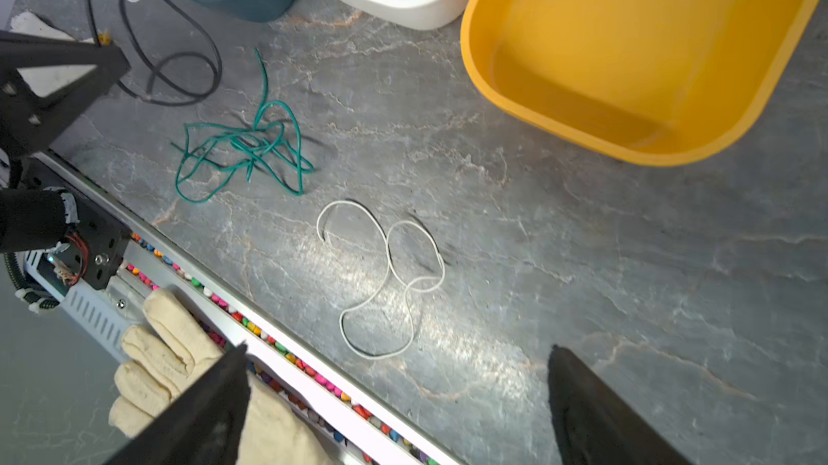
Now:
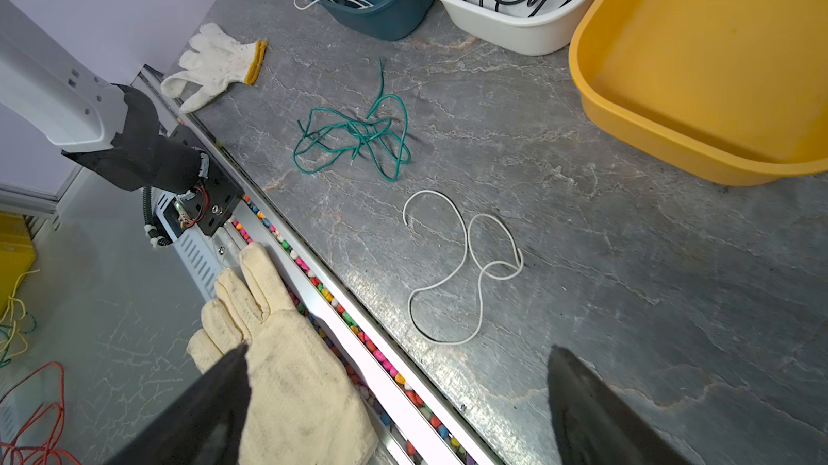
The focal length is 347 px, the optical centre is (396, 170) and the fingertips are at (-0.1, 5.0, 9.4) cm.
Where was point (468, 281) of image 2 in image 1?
[396, 291]
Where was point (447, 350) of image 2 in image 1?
[385, 362]
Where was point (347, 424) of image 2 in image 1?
[300, 458]
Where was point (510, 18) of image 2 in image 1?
[395, 1]
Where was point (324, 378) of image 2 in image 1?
[267, 419]
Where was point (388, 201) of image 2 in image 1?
[299, 217]
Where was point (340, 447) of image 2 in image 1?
out of view
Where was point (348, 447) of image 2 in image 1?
out of view
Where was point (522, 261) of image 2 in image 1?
[444, 262]
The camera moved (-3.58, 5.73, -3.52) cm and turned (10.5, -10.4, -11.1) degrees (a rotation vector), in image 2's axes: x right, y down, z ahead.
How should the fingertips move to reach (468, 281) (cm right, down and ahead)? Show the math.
Same point in image 1: (396, 291)
Lens distortion: small
Corrected for the turn = (396, 291) rotated by (-10.5, 10.4, 11.1) degrees = (430, 374)
Parallax in y = 374 − 281 = 93 px
Pixels from centre = 374 − 170 = 204 px
Depth = (focal length × move down − pixels from centre × move ahead) / parallax = (347 × 5.73 − 204 × (-3.52)) / 93 = (1988.31 − (-718.08)) / 93 = 2706.39 / 93 = 29.1 cm
Right of the camera ≈ 6.0 cm
Down from the camera ≈ 8.8 cm
Offset = (right, down, depth) − fingertips = (6.0, 8.8, 29.1) − (-0.1, 5.0, 9.4) = (6.1, 3.8, 19.7) cm
Would the fingertips close on that exact spot? no
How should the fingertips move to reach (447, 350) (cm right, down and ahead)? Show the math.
Same point in image 1: (385, 362)
Lens distortion: small
Corrected for the turn = (385, 362) rotated by (-10.5, 10.4, 11.1) degrees = (402, 455)
Parallax in y = 455 − 350 = 105 px
Pixels from centre = 455 − 170 = 285 px
Depth = (focal length × move down − pixels from centre × move ahead) / parallax = (347 × 5.73 − 285 × (-3.52)) / 105 = (1988.31 − (-1003.2)) / 105 = 2991.51 / 105 = 28.5 cm
Right of the camera ≈ 4.1 cm
Down from the camera ≈ 14.0 cm
Offset = (right, down, depth) − fingertips = (4.1, 14.0, 28.5) − (-0.1, 5.0, 9.4) = (4.2, 9.0, 19.1) cm
Would the fingertips close on that exact spot? no
